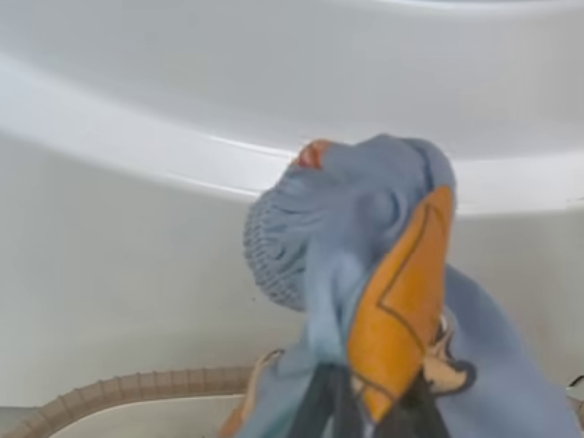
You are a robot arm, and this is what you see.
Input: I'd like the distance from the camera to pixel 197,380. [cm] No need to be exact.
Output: 29 cm or so.
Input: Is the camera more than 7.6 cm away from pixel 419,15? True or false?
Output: true
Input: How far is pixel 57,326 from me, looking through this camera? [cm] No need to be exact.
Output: 31 cm, roughly.
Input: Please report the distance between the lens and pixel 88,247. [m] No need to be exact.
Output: That's 0.25 m.
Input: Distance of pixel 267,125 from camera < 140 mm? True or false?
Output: false
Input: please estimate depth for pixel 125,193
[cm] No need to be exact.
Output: The depth is 23 cm.
